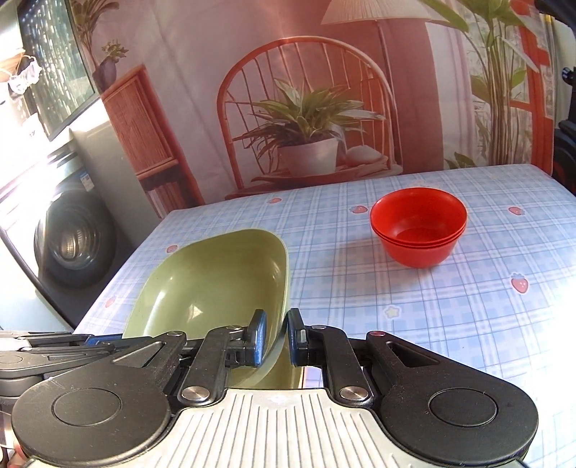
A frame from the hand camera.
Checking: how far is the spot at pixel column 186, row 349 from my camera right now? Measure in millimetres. 84 millimetres
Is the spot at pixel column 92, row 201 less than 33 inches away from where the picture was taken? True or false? false
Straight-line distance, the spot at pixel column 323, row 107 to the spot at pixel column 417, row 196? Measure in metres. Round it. 0.34 metres
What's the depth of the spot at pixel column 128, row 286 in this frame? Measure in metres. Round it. 0.45 metres
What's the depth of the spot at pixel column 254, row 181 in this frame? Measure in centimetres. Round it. 69 centimetres
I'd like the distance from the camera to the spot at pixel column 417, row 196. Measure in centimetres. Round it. 31 centimetres
